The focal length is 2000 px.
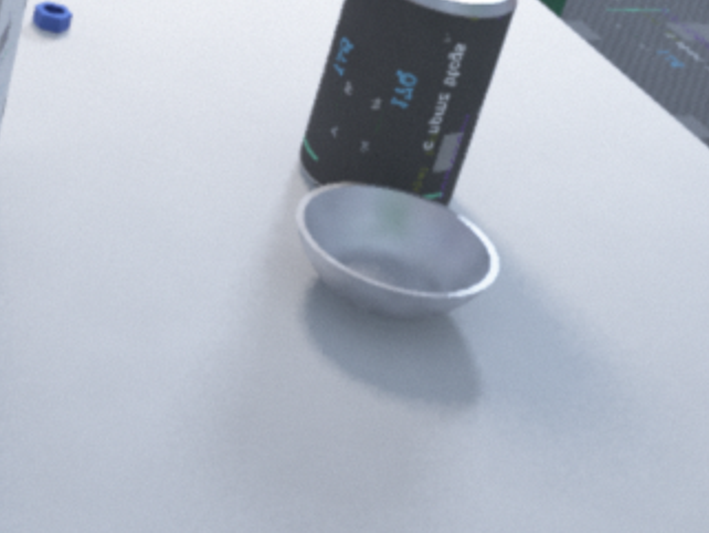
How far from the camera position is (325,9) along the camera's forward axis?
1.087 metres

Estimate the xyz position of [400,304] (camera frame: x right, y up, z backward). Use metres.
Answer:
(0.019, -0.015, -0.803)

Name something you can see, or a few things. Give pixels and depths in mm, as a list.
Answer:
- bowl (394, 251): 867 mm

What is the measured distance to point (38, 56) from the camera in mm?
947

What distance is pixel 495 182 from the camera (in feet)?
3.166

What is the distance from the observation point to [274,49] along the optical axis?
1.025 metres

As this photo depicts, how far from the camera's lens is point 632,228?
963 millimetres

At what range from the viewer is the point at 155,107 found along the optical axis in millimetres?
935

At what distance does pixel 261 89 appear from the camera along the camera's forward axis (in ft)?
3.221

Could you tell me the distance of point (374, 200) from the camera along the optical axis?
868 millimetres
